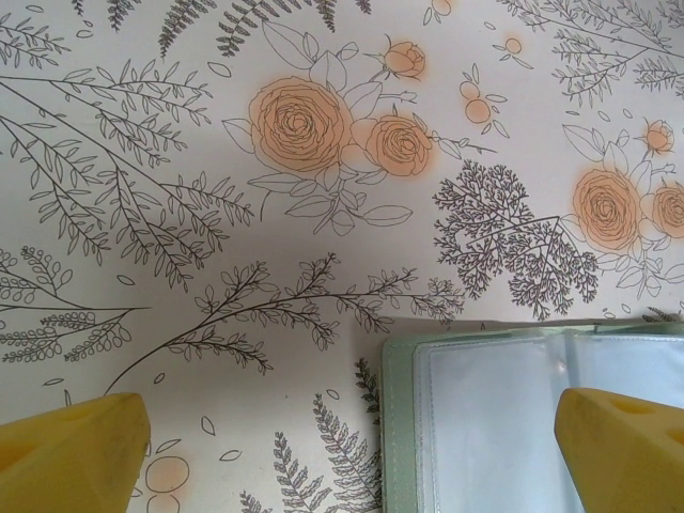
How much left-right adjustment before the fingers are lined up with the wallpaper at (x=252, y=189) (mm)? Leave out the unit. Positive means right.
-36

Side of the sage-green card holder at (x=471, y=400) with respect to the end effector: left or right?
right

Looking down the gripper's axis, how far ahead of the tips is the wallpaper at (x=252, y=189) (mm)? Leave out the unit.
78

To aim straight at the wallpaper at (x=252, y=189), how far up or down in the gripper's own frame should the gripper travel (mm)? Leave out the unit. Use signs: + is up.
+28

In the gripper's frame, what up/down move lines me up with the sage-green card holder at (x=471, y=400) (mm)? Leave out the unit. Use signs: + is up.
-43

